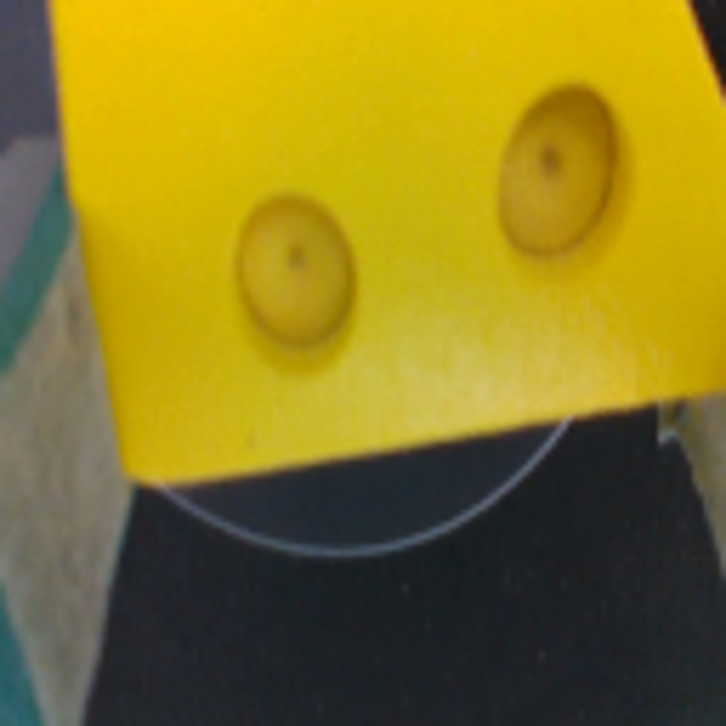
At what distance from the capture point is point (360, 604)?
0.651 ft

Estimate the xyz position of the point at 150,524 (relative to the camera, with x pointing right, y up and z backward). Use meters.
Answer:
(-0.055, -0.030, -0.181)

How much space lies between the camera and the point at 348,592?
0.196 metres

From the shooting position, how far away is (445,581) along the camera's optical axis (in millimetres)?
195

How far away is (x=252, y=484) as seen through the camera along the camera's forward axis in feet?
0.463

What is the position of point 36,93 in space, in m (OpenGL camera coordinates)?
(-0.062, 0.040, -0.133)

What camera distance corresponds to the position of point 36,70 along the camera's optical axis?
0.132 m

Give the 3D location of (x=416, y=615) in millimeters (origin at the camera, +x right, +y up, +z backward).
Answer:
(16, -53, -199)

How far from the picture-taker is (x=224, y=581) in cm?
19.0

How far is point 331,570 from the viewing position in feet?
0.632

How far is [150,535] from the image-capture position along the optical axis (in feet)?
0.597

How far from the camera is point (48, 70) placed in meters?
0.133
